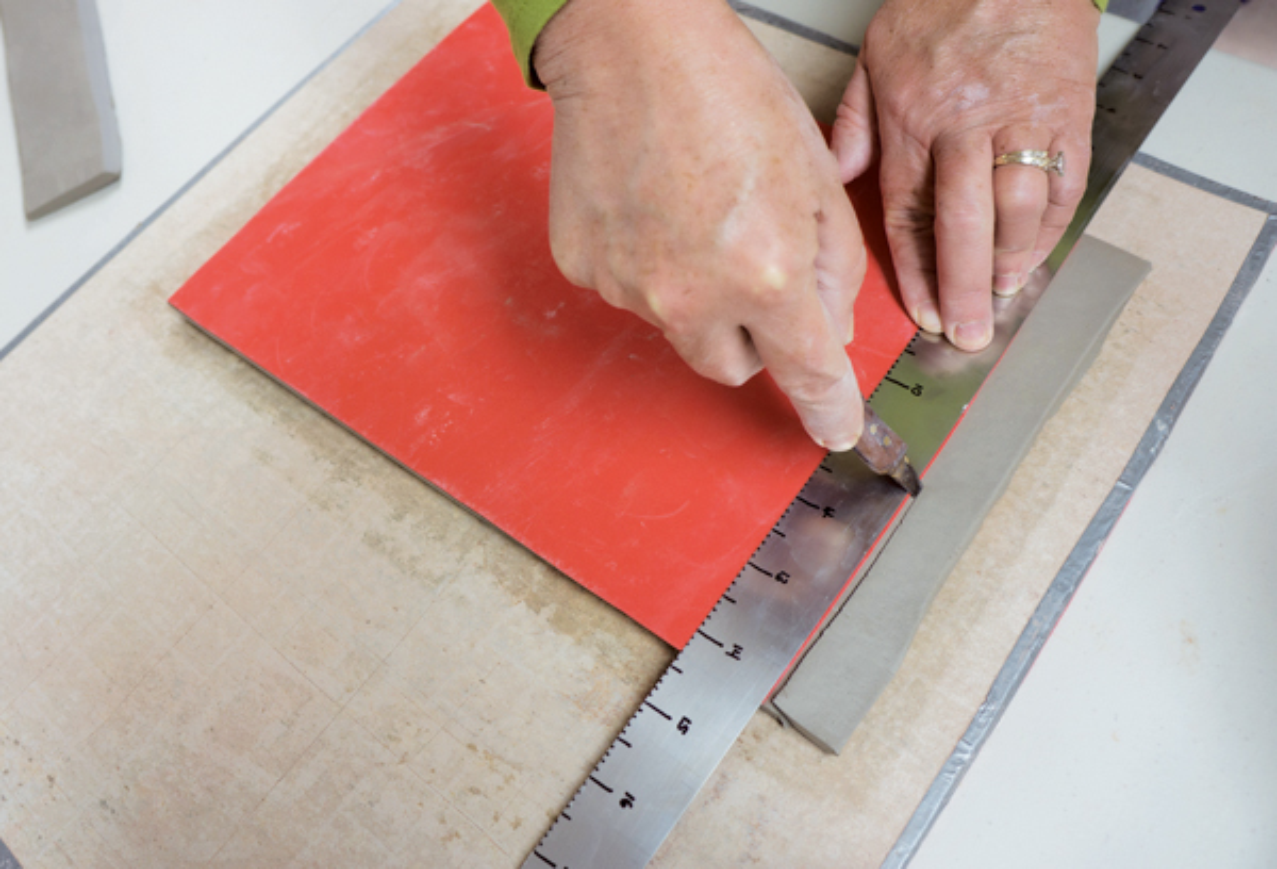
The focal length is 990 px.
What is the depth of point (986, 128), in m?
0.322
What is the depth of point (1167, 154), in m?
0.381
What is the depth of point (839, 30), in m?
0.419
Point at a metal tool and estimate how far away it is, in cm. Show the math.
Location: (886, 452)
Edges: (865, 403), (916, 497)
Span in the image = √((916 − 865)² + (497 − 403)²) = 107 px
Actual span ≈ 3.2 cm
Depth = focal length × actual span / span in the image = 990 × 3.2 / 107 = 29.6 cm
